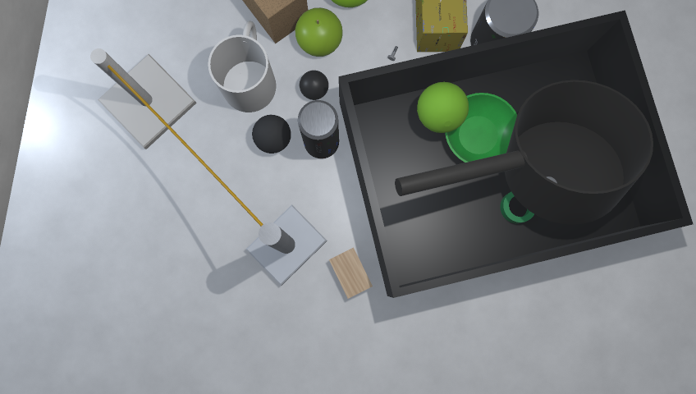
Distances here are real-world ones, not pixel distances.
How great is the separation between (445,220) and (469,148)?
0.372ft

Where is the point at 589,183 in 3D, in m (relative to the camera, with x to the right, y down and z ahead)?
(0.333, -0.019, 0.860)

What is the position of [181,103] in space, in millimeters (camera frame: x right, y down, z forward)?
(-249, -141, 936)

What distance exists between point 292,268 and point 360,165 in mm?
194

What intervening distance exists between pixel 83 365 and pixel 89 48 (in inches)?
18.70

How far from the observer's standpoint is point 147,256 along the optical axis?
0.92m

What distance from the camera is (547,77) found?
95.6cm

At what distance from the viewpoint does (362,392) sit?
0.89m

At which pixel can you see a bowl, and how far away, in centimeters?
(483, 128), 94.0 centimeters

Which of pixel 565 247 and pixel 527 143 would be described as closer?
pixel 565 247

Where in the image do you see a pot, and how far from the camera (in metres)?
(565,149), 0.886 metres

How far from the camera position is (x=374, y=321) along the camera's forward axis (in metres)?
0.91

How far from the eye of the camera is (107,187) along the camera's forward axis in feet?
3.06

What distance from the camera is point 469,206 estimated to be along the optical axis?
928mm

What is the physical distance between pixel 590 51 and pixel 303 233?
515mm

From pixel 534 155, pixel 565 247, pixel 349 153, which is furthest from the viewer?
pixel 349 153

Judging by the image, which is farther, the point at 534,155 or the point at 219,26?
the point at 219,26

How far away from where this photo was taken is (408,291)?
0.80 metres

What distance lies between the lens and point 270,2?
87.6 cm
